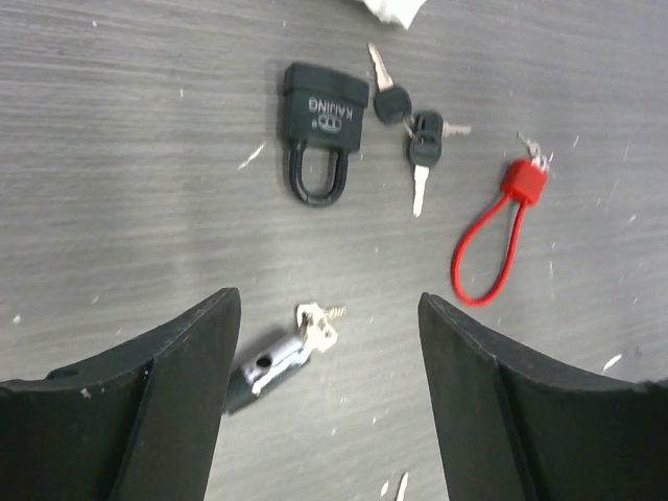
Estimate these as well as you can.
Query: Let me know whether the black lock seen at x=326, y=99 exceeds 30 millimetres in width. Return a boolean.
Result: True
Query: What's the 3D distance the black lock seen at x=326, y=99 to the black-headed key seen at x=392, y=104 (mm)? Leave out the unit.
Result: 67
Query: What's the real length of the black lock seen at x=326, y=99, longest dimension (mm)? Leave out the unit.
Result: 87
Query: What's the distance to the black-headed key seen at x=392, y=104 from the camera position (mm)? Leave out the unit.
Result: 306
